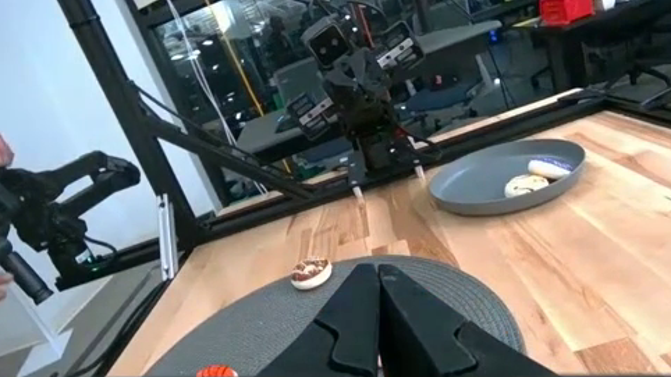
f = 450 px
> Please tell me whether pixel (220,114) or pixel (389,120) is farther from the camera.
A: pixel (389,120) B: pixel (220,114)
B
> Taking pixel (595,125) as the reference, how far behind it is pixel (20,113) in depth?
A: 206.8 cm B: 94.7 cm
A
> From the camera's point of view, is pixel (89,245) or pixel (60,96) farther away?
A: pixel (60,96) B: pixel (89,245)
A
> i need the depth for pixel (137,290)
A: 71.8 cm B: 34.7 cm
A
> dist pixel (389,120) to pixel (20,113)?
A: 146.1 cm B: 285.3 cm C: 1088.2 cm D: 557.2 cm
B
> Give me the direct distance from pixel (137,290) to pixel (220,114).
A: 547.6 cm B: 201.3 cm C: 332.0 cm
C
